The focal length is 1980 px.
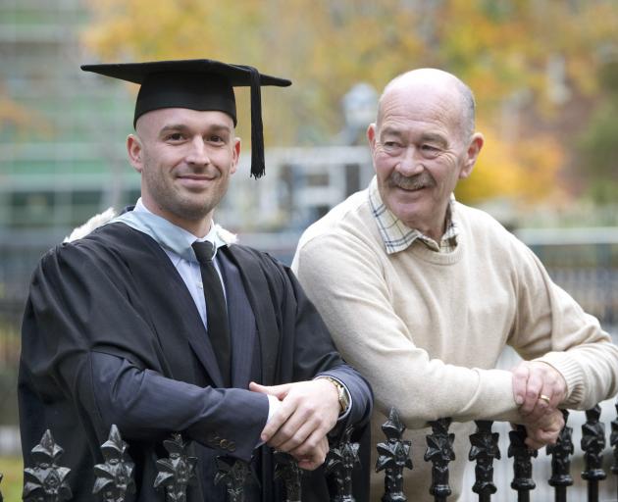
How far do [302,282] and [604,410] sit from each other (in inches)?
515

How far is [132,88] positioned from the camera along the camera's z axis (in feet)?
131

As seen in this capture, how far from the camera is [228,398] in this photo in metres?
5.31

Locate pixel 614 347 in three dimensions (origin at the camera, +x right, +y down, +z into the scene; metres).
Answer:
(1.12, 0.35, 7.27)

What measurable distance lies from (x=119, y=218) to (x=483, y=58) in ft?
93.2

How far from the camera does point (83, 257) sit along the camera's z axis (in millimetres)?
5605

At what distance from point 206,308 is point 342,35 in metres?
29.2

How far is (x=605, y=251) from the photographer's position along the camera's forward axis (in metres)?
34.5

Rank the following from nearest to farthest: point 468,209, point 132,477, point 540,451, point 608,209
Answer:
point 132,477 → point 468,209 → point 540,451 → point 608,209

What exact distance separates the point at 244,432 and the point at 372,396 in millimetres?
818

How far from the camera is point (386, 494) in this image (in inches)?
228

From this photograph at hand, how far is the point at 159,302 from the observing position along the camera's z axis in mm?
5697

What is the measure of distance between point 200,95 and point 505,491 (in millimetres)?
10718

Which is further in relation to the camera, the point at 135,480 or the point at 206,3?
the point at 206,3

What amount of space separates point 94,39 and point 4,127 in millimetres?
11350

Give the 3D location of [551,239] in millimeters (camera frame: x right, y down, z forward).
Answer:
(4512, -210, 36855)

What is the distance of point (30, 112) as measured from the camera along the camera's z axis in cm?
4693

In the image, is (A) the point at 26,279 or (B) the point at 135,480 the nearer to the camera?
(B) the point at 135,480

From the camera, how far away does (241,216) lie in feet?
141

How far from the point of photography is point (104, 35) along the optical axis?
36.1 meters

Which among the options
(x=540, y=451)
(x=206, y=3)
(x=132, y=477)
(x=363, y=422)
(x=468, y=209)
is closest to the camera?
(x=132, y=477)

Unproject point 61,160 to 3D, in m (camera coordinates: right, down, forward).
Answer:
(-7.44, -2.73, 59.60)

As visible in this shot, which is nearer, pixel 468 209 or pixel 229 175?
pixel 229 175
